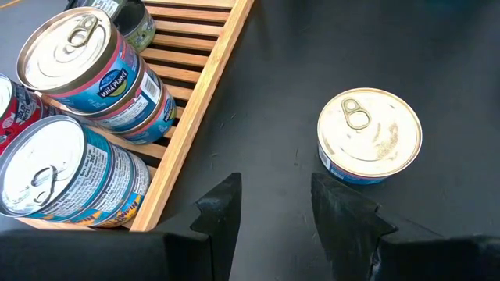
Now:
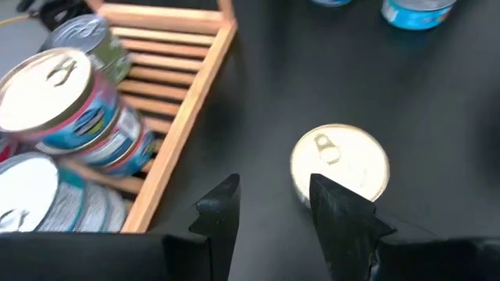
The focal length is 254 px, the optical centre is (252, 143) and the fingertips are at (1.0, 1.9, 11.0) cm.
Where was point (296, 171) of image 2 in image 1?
[322, 136]
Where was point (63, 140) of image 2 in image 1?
[87, 101]
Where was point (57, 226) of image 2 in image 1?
[87, 185]
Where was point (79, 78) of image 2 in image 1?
[101, 37]
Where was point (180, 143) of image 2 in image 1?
[202, 109]
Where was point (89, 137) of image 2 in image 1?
[112, 100]
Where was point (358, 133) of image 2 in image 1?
[390, 98]
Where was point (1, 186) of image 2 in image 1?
[34, 146]
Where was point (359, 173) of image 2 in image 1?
[389, 140]
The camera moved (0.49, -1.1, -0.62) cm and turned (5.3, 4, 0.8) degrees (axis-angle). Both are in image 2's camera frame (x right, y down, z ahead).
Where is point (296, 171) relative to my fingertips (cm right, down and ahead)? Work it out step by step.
In image 1: (322, 136)
Lens distortion: small
Corrected for the turn = (322, 136) rotated by (-5.3, -4, -0.8) degrees = (303, 159)
Parallax in y = 159 - 171 = -12 px
Pixels from centre = 159 - 143 = 16 px
Depth = (focal length * move down - pixels from centre * move ahead) / parallax = (254 * (-1.1) - 16 * (-0.62)) / (-12) = (-279.4 - (-9.92)) / (-12) = -269.48 / (-12) = 22.5 cm
Right of the camera = (x - centre x) * depth / focal length = (296 - 252) * 22.5 / 254 = 3.9 cm
Down from the camera = (y - centre y) * depth / focal length = (171 - 143) * 22.5 / 254 = 2.5 cm
Offset = (right, down, depth) - fingertips = (3.9, 2.5, 22.5) - (1.0, 1.9, 11.0) = (2.9, 0.6, 11.5) cm
Would the fingertips close on that exact spot? no
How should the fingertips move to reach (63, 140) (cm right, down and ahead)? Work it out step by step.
In image 1: (87, 101)
Lens distortion: small
Corrected for the turn = (87, 101) rotated by (-5.3, -4, -0.8) degrees = (62, 126)
Parallax in y = 126 - 140 = -14 px
Pixels from centre = 126 - 143 = -17 px
Depth = (focal length * move down - pixels from centre * move ahead) / parallax = (254 * (-1.1) - (-17) * (-0.62)) / (-14) = (-279.4 - 10.54) / (-14) = -289.94 / (-14) = 20.7 cm
Right of the camera ≈ -15.6 cm
Down from the camera ≈ -0.2 cm
Offset = (right, down, depth) - fingertips = (-15.6, -0.2, 20.7) - (1.0, 1.9, 11.0) = (-16.6, -2.1, 9.7) cm
Would the fingertips close on that exact spot? no
